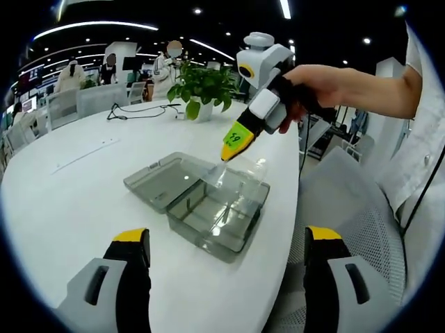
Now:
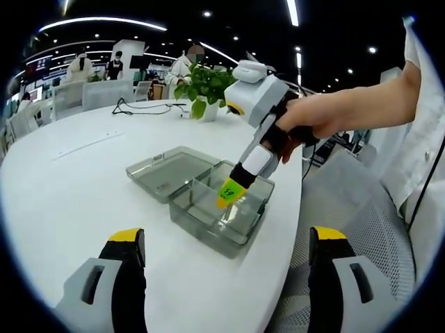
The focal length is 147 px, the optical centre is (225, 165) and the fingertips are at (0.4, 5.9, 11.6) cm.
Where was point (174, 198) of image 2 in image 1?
[171, 208]
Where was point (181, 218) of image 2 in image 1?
[179, 227]
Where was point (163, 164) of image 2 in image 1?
[159, 172]
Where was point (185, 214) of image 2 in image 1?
[182, 224]
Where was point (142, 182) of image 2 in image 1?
[139, 193]
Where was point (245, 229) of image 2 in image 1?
[241, 232]
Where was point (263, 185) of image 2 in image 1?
[259, 189]
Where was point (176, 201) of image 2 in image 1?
[173, 211]
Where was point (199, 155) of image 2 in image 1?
[195, 160]
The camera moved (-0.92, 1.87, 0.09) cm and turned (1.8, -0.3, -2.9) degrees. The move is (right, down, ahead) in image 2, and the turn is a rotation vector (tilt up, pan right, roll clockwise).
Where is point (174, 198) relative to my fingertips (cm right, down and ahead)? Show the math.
In image 1: (171, 208)
Lens distortion: too large to triangulate
Depth ≈ 19.3 cm
Right of the camera ≈ -7.1 cm
Down from the camera ≈ 4.5 cm
Offset = (right, down, depth) - fingertips = (-7.1, 4.5, 19.3) - (0.4, 5.9, 11.6) = (-7.5, -1.4, 7.7) cm
Between the fingers? no
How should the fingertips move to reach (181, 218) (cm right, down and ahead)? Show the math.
In image 1: (179, 227)
Lens distortion: too large to triangulate
Depth ≈ 17.6 cm
Right of the camera ≈ -5.7 cm
Down from the camera ≈ 6.9 cm
Offset = (right, down, depth) - fingertips = (-5.7, 6.9, 17.6) - (0.4, 5.9, 11.6) = (-6.1, 1.0, 6.0) cm
Between the fingers? no
